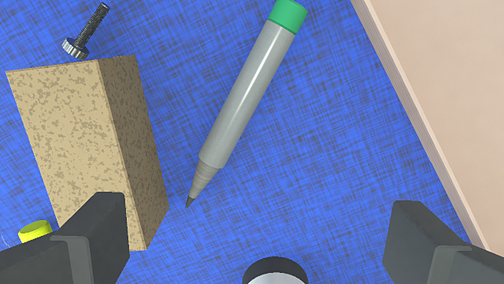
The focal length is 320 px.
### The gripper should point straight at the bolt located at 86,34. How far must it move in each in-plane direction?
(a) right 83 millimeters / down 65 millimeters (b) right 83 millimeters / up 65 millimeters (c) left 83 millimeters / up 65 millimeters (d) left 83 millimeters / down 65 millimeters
c

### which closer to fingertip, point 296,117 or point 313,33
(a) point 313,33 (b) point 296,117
b

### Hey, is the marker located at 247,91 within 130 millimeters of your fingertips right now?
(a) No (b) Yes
b

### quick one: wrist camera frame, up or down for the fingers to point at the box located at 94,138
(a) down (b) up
b

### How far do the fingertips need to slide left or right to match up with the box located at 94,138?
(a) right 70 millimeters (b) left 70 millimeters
b

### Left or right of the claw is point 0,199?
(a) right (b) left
b

